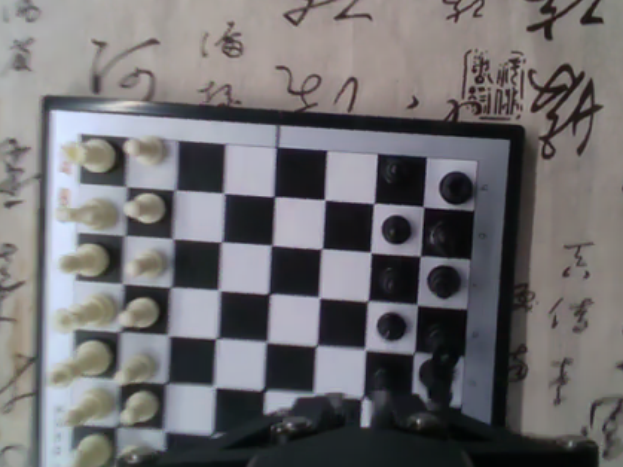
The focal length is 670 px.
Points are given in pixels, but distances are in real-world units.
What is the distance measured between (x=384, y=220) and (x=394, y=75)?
2.72 inches

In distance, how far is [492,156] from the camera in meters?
0.295

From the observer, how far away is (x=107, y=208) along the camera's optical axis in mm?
316

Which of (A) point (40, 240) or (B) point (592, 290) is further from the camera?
(A) point (40, 240)

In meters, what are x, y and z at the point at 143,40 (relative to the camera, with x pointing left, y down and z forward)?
(0.079, -0.091, 0.325)

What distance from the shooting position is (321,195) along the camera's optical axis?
1.009 ft

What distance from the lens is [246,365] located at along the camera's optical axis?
31.9 centimetres

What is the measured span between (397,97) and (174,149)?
4.16 inches

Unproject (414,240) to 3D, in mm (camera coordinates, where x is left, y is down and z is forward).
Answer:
(-47, 3, 304)

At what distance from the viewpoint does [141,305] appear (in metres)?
0.316

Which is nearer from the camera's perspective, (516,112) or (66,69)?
(516,112)

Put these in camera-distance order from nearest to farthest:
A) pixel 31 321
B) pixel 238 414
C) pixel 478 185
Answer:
pixel 478 185
pixel 238 414
pixel 31 321

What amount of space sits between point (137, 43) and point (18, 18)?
0.192 feet

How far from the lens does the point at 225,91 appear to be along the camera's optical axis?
1.057 feet

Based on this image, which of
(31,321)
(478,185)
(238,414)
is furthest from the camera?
(31,321)

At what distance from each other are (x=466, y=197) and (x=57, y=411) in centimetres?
21.8

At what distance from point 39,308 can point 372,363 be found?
159mm

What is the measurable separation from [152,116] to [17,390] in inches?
6.02

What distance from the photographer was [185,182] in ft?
1.033

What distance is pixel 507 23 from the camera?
301mm

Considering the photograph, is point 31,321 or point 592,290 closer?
point 592,290

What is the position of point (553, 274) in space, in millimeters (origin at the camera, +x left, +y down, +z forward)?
(-113, 19, 306)

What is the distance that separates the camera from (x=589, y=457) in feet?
0.381
